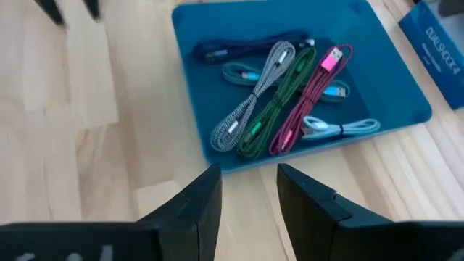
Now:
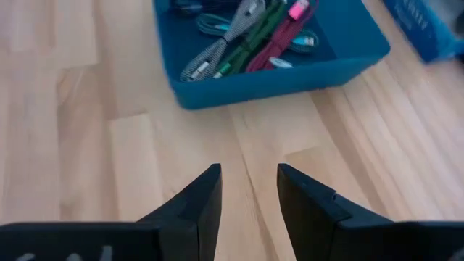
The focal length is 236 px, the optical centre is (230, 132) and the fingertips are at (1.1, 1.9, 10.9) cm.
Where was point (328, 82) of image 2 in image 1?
[361, 138]
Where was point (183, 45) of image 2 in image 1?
[209, 98]
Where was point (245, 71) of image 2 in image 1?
[278, 131]
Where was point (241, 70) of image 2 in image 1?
[272, 130]
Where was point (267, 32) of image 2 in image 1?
[298, 84]
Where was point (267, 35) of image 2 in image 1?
[298, 88]
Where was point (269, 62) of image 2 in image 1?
[302, 121]
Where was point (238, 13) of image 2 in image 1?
[268, 64]
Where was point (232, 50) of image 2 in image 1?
[263, 106]
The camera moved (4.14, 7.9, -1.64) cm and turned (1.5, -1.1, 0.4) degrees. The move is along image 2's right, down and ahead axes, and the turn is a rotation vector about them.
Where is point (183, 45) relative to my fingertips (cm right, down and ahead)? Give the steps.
Same point in image 1: (209, 98)
Lens distortion: small
With the camera's turn undone = (209, 98) rotated by (-1.5, 1.1, -0.4) degrees = (213, 104)
Shift in y = 104 − 45 = 59 px
Pixels from centre = 104 − 132 = -28 px
Depth = (focal length × move down − pixels from centre × move ahead) ÷ shift = (236 × 7.9 − (-28) × (-1.64)) ÷ 59 = (1864.4 − 45.92) ÷ 59 = 1818.48 ÷ 59 = 30.8 cm
Right of the camera = (x − centre x) × depth ÷ focal length = (183 − 230) × 30.8 ÷ 236 = -6.1 cm
Down from the camera = (y − centre y) × depth ÷ focal length = (45 − 132) × 30.8 ÷ 236 = -11.4 cm
From the fingertips = (right, down, depth) − fingertips = (-6.1, -11.4, 30.8) − (1.1, 1.9, 10.9) = (-7.2, -13.3, 19.9) cm
Would closing now pinch that exact spot? no
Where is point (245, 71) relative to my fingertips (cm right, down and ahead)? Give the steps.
Same point in image 1: (278, 131)
Lens distortion: small
With the camera's turn undone = (278, 131) rotated by (-1.5, 1.1, -0.4) degrees = (283, 137)
Shift in y = 137 − 71 = 66 px
Pixels from centre = 137 − 132 = 5 px
Depth = (focal length × move down − pixels from centre × move ahead) ÷ shift = (236 × 7.9 − 5 × (-1.64)) ÷ 66 = (1864.4 − (-8.2)) ÷ 66 = 1872.6 ÷ 66 = 28.4 cm
Right of the camera = (x − centre x) × depth ÷ focal length = (245 − 230) × 28.4 ÷ 236 = 1.8 cm
Down from the camera = (y − centre y) × depth ÷ focal length = (71 − 132) × 28.4 ÷ 236 = -7.3 cm
From the fingertips = (right, down, depth) − fingertips = (1.8, -7.3, 28.4) − (1.1, 1.9, 10.9) = (0.7, -9.2, 17.5) cm
Would closing now pinch that exact spot? no
